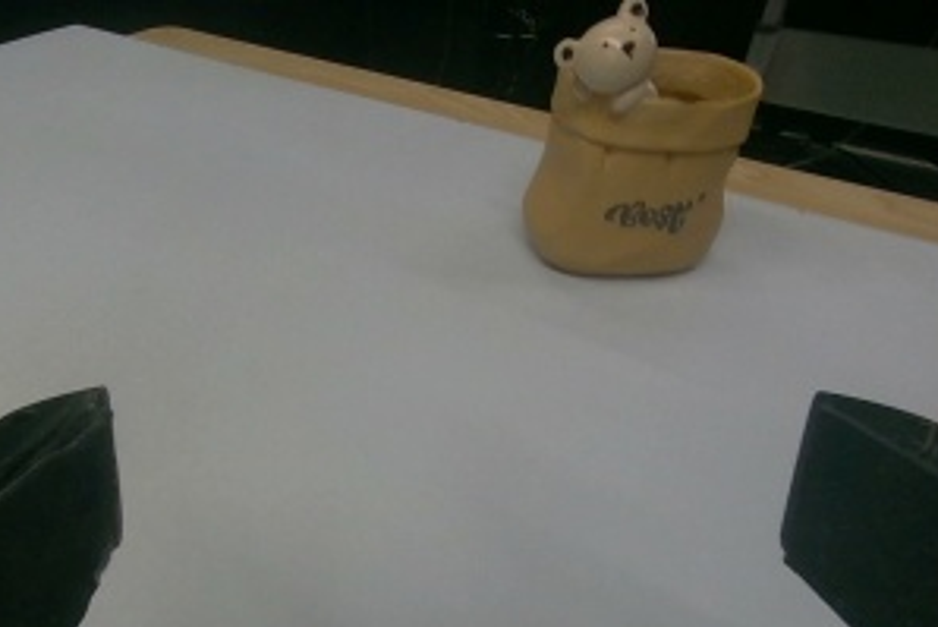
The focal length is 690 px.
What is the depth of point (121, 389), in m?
0.249
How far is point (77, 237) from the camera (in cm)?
33.0
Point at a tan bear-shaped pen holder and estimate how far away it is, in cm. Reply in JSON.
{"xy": [653, 102], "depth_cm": 24.9}
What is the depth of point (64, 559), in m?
0.073
